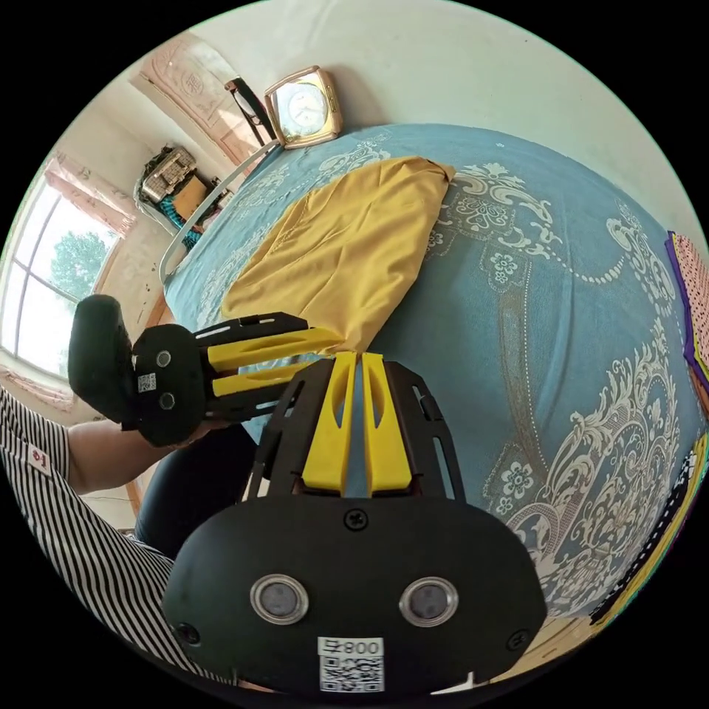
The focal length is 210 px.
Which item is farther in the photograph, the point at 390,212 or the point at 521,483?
the point at 390,212

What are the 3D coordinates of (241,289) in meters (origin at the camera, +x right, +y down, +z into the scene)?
(-0.218, -0.134, 0.341)

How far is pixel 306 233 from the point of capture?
35.6 centimetres

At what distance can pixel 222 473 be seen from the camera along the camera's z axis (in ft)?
0.911

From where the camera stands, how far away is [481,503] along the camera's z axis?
0.161 meters

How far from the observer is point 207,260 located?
52.9 centimetres

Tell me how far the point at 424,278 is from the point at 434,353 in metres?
0.106

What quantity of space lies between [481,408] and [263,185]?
952 mm

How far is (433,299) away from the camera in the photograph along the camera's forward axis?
244 millimetres

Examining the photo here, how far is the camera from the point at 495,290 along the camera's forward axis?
218mm

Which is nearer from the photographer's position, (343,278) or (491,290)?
(491,290)

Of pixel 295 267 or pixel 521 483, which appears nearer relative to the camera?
pixel 521 483

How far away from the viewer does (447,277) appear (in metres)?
0.245

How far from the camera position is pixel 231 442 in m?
0.300

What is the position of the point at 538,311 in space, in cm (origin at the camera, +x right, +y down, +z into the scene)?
(22.0, -6.1, 19.1)

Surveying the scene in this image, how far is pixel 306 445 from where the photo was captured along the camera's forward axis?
0.069 meters

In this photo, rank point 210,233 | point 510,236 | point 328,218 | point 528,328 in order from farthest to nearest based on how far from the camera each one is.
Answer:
point 210,233 > point 328,218 > point 510,236 > point 528,328

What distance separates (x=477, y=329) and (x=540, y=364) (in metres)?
0.086

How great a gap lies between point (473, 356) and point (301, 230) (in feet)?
1.258

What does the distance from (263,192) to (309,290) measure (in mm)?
622

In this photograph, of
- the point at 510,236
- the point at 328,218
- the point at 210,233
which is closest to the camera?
the point at 510,236

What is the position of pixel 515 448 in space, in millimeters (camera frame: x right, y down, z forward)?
(162, 90, 167)

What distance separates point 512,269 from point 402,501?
0.992 ft
